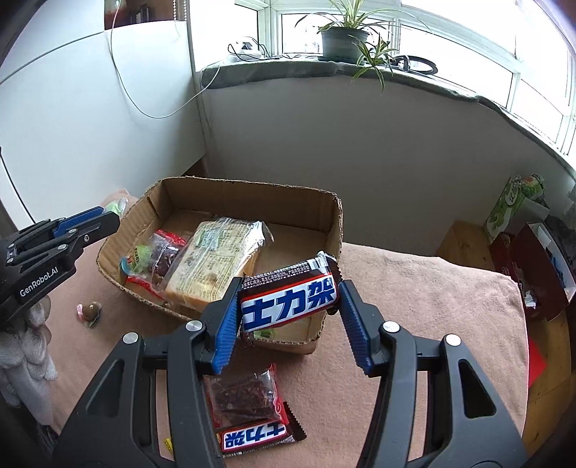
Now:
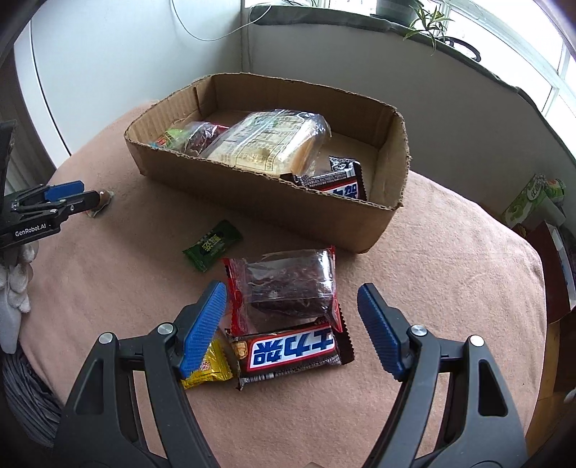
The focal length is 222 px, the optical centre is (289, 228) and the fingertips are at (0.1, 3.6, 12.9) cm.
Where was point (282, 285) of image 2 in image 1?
[234, 399]
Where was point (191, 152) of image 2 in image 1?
[154, 276]
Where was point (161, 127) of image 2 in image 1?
[126, 244]
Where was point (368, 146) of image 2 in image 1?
[316, 232]
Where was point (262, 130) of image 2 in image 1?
[209, 252]
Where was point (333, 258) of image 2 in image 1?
[272, 375]
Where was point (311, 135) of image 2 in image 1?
[250, 254]
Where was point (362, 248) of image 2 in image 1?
[306, 351]
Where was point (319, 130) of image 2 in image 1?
[259, 244]
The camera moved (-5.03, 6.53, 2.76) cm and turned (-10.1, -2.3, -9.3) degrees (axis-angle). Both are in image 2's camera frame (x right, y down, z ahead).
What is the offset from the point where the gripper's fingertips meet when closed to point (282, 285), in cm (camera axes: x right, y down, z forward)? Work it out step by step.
In image 1: (234, 399)
Lens distortion: too large to triangulate
Estimated depth ≈ 12.1 cm
Right of the camera = (x - centre x) * depth / focal length = (282 - 289) * 12.1 / 222 = -0.4 cm
Down from the camera = (y - centre y) * depth / focal length = (285 - 228) * 12.1 / 222 = 3.1 cm
From the fingertips = (right, down, depth) - fingertips = (-0.4, 3.1, 12.1) - (0.1, 3.6, 12.9) = (-0.5, -0.5, -0.8) cm
Between the fingers? yes
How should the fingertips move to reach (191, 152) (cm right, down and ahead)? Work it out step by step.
In image 1: (154, 276)
Lens distortion: too large to triangulate
Estimated depth ≈ 19.9 cm
Right of the camera ≈ -9.9 cm
Down from the camera ≈ -7.7 cm
From the fingertips = (right, down, depth) - fingertips = (-9.9, -7.7, 19.9) - (0.1, 3.6, 12.9) = (-10.0, -11.3, 7.0) cm
Between the fingers? no
